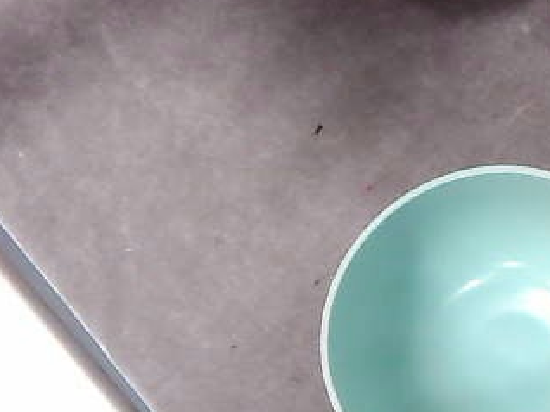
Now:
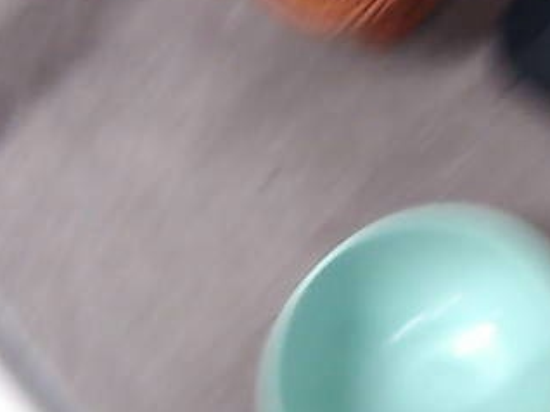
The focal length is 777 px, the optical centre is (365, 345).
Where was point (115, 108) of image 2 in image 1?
[153, 56]
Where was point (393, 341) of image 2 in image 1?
[455, 299]
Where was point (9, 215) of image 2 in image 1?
[46, 169]
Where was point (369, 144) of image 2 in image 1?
[421, 93]
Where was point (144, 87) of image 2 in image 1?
[183, 34]
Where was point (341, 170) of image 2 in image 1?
[392, 121]
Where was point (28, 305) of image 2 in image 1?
[69, 262]
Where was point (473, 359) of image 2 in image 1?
[534, 319]
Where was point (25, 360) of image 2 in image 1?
[67, 319]
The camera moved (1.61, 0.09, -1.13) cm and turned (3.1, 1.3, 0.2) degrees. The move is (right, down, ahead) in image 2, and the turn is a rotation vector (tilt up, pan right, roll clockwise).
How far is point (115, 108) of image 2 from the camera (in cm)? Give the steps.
Same point in image 1: (153, 56)
Lens distortion: small
Without the rotation = (153, 56) rotated by (-3.1, -1.3, -0.2) degrees = (137, 102)
Disparity in x = 137 - 115 = 22 px
Pixels from centre = 137 - 365 = -228 px
Depth = (focal length · move right - pixels from centre · move ahead) / disparity = (777 · 1.61 - (-228) · (-1.13)) / 22 = (1250.97 - 257.64) / 22 = 993.33 / 22 = 45.2 cm
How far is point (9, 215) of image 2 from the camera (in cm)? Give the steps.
Same point in image 1: (46, 169)
Lens distortion: small
Without the rotation = (46, 169) rotated by (-3.1, -1.3, -0.2) degrees = (28, 212)
Disparity in x = 28 - 9 = 19 px
Pixels from centre = 28 - 365 = -337 px
Depth = (focal length · move right - pixels from centre · move ahead) / disparity = (777 · 1.61 - (-337) · (-1.13)) / 19 = (1250.97 - 380.81) / 19 = 870.16 / 19 = 45.8 cm
